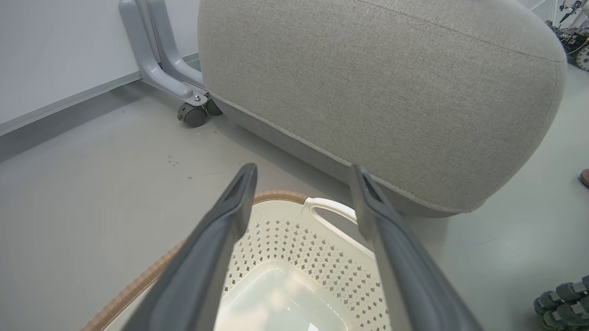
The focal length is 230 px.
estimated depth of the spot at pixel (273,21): 31.5 centimetres
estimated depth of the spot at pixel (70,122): 51.9 centimetres
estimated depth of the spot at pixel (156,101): 61.0 centimetres
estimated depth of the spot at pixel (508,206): 52.0 centimetres
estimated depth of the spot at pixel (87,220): 37.4 centimetres
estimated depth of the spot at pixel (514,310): 36.2 centimetres
